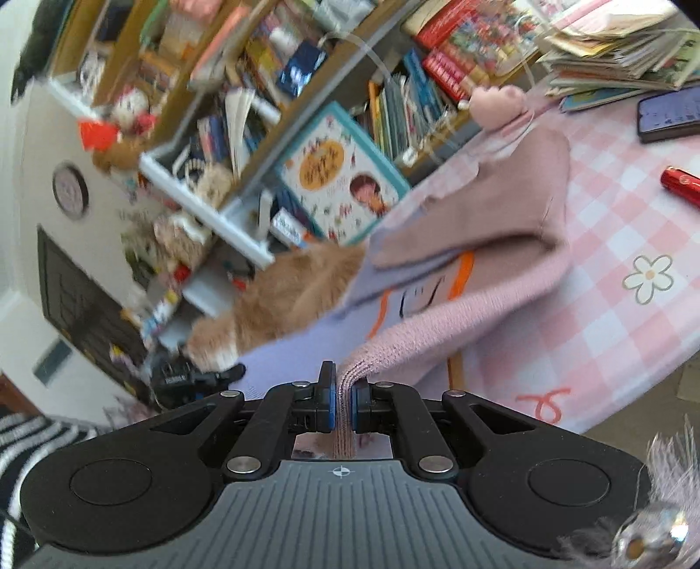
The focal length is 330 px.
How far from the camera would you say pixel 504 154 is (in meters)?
0.416

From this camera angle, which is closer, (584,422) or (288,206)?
(584,422)

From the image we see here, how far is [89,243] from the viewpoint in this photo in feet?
4.426

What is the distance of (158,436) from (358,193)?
2.294 feet

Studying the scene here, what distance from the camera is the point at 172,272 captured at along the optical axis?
1039 millimetres

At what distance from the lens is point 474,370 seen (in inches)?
9.03

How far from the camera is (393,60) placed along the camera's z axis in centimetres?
63.7

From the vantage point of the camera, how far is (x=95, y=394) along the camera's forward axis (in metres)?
2.027

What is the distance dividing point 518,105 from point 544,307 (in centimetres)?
42.6

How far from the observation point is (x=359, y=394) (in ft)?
0.325

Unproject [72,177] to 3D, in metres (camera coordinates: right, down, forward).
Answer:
(-1.321, -0.567, 1.130)

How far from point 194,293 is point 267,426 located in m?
1.193

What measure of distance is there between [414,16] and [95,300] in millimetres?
2178

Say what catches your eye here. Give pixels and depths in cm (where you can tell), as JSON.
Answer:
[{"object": "red tube", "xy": [683, 184]}, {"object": "orange cat", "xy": [289, 293], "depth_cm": 68.7}, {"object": "lavender panel", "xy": [306, 350]}, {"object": "phone", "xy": [670, 114]}, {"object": "pink checked tablecloth", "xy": [613, 333], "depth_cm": 14.5}]

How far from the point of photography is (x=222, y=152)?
0.780m

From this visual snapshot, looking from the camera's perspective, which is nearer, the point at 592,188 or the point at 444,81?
the point at 592,188

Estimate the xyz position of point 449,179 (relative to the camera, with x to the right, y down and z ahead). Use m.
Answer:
(0.194, -0.201, 0.533)

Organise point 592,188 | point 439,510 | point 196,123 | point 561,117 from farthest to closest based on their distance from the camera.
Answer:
point 196,123
point 561,117
point 592,188
point 439,510
